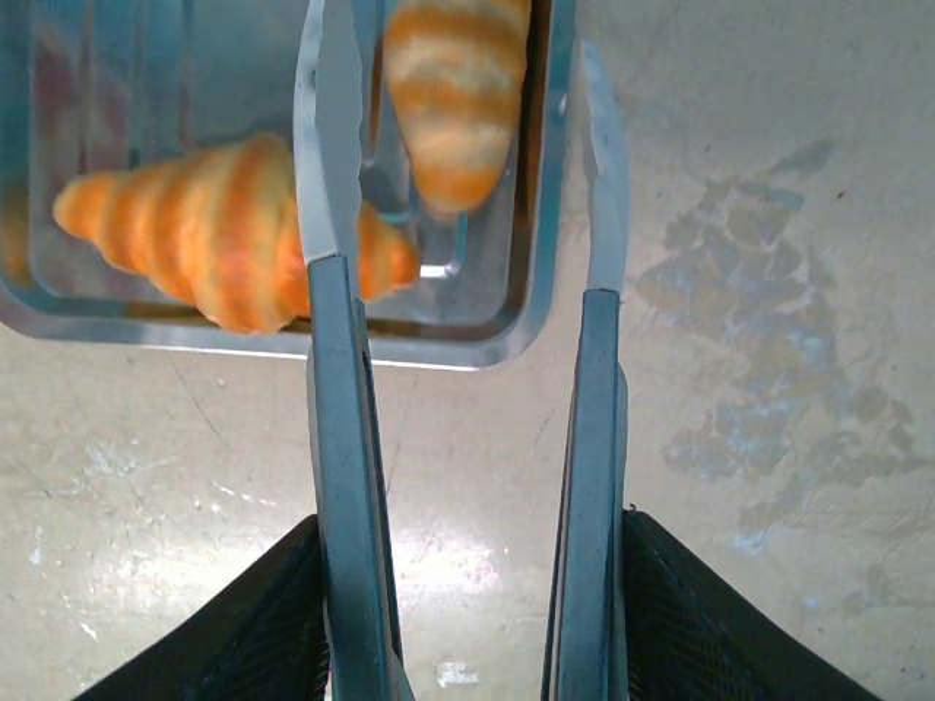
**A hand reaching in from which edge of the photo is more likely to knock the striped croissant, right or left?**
left

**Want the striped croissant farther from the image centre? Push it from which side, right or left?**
right

